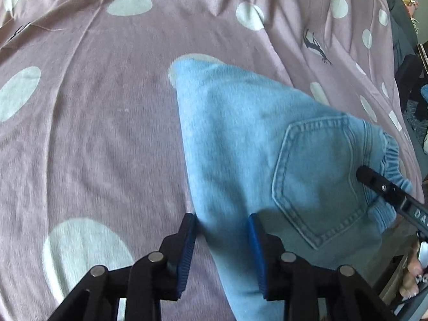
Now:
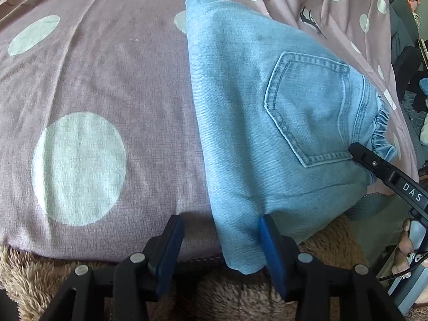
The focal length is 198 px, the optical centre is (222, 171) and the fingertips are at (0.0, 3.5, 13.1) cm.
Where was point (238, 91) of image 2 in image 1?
[241, 188]
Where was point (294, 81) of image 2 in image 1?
[302, 153]
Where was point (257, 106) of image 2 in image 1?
[264, 197]
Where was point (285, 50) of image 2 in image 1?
[291, 122]
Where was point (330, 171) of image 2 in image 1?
[342, 242]
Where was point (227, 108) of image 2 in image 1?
[230, 214]
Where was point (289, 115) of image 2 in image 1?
[299, 197]
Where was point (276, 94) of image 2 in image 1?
[285, 176]
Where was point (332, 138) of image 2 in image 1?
[345, 199]
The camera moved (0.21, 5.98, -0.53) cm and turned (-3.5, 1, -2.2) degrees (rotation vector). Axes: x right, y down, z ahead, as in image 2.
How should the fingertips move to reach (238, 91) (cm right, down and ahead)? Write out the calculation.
Match in image 1: (241, 188)
Lens distortion: small
Without the rotation = (241, 188) rotated by (3.5, -1, 2.2) degrees = (237, 176)
Parallax in y = 176 − 91 = 85 px
Pixels from centre = 176 − 171 = 5 px
Depth = (focal length × move down − pixels from centre × move ahead) ÷ parallax = (198 × 5.98 − 5 × (-0.53)) ÷ 85 = (1184.04 − (-2.65)) ÷ 85 = 1186.69 ÷ 85 = 14.0 cm
Right of the camera ≈ 1.2 cm
Down from the camera ≈ -5.9 cm
Offset = (right, down, depth) − fingertips = (1.2, -5.9, 14.0) − (0.0, 3.5, 13.1) = (1.2, -9.4, 0.9) cm
Would closing now pinch that exact spot? no
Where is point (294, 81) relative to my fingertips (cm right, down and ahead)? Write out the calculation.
Match in image 1: (302, 153)
Lens distortion: too large to triangulate
Depth by eye ≈ 14.4 cm
Right of the camera ≈ 5.9 cm
Down from the camera ≈ -7.5 cm
Offset = (right, down, depth) − fingertips = (5.9, -7.5, 14.4) − (0.0, 3.5, 13.1) = (5.9, -11.0, 1.3) cm
Would closing now pinch that exact spot? no
